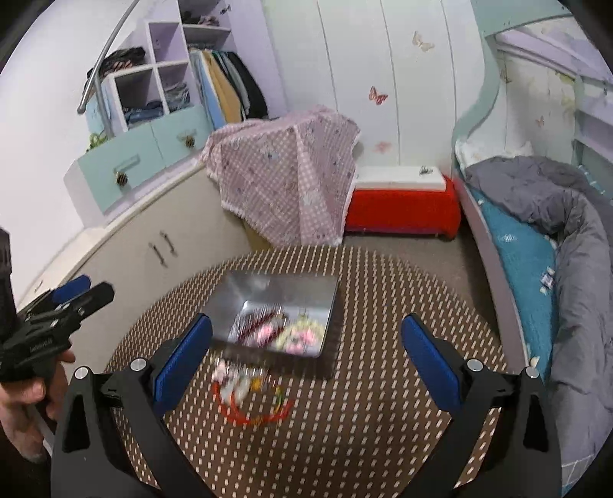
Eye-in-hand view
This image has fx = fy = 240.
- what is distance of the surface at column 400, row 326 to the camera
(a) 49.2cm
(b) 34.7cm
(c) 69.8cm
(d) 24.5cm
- (d)
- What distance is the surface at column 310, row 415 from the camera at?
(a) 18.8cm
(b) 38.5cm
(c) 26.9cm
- (a)
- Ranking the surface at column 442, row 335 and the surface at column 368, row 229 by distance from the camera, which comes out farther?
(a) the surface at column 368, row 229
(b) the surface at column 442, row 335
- (a)
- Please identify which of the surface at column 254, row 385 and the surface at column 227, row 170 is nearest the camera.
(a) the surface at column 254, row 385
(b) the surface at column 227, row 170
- (a)
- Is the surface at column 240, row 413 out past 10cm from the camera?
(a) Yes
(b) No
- (a)
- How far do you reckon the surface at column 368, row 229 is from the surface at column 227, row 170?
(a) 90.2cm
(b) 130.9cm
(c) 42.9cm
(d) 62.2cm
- (a)
